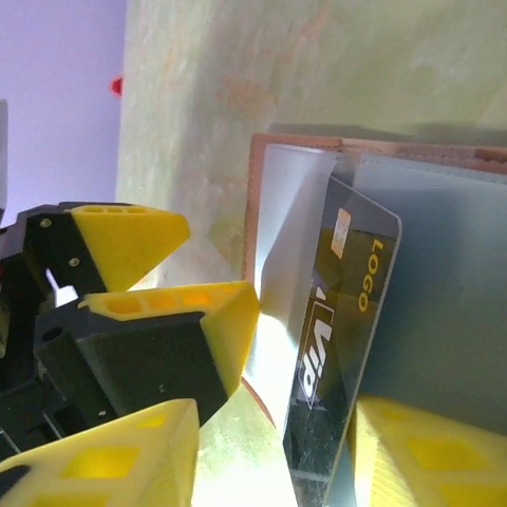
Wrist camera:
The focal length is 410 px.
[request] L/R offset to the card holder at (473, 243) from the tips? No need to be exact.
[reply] 4 cm right
